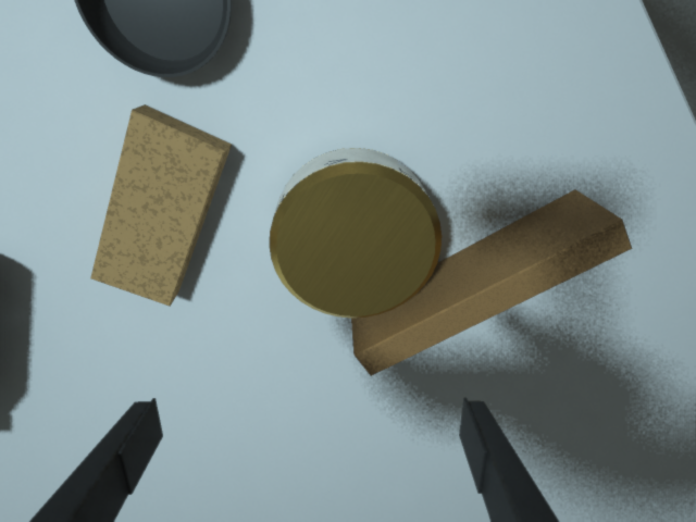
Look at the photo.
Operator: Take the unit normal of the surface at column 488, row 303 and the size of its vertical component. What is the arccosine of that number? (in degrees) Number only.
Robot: 0
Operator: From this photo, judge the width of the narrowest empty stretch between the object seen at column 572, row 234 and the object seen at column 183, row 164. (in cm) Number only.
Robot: 9.8
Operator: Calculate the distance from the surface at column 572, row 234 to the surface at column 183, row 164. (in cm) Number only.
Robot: 18.9
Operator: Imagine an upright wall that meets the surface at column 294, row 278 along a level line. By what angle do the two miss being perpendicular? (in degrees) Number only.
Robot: 1
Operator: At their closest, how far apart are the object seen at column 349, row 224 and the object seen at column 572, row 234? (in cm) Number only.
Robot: 0.6
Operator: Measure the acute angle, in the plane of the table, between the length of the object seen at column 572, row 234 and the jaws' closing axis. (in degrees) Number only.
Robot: 32
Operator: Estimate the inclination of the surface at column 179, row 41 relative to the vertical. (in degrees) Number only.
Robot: 90
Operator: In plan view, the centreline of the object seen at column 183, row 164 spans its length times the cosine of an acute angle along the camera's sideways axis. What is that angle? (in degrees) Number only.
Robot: 64
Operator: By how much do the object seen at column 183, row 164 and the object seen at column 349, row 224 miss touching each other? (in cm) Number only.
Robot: 3.2
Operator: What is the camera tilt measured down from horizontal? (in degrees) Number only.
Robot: 62
